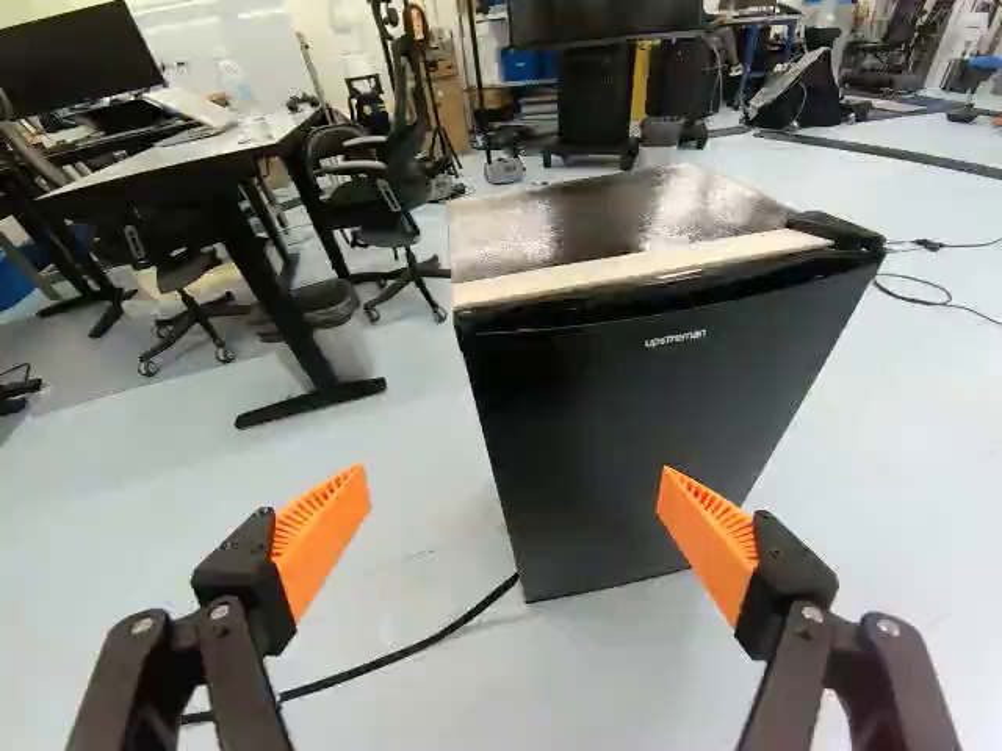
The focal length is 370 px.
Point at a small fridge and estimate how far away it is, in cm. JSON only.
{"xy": [659, 423], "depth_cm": 50.9}
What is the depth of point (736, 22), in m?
4.642
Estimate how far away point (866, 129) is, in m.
3.950
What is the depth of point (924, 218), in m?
2.288
